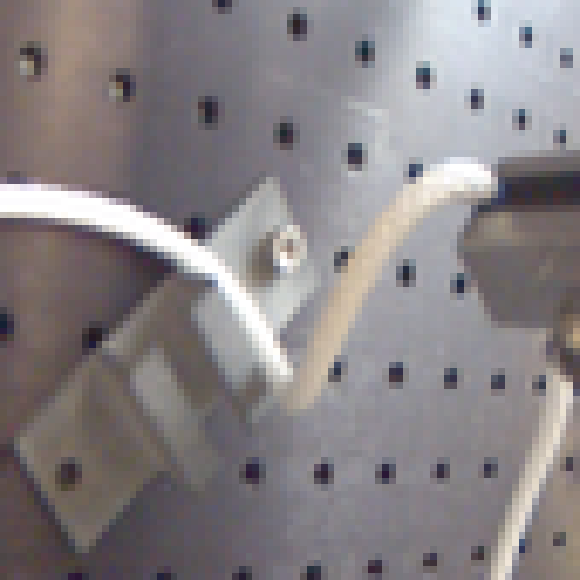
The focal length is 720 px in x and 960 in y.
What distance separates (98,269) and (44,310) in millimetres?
16

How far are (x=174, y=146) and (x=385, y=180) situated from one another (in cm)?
7.0

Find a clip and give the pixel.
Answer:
[187,378]

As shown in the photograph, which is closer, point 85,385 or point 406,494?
point 85,385

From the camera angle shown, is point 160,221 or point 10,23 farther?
point 160,221

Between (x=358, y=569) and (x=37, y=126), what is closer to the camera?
(x=37, y=126)

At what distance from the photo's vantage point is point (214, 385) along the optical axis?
18.4 cm

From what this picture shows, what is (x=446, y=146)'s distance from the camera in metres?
0.233

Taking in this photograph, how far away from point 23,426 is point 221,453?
0.055 m

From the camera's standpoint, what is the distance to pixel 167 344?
17.7 cm

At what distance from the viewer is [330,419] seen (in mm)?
215

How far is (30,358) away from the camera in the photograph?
6.62 inches

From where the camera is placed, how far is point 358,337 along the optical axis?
0.218 m

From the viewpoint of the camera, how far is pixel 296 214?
20.5cm

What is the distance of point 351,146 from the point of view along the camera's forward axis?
22.0 centimetres

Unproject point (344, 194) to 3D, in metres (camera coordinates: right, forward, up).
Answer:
(0.016, 0.213, 0.021)

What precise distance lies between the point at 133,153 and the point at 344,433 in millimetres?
90

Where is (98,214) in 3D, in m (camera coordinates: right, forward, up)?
(-0.046, 0.169, 0.013)
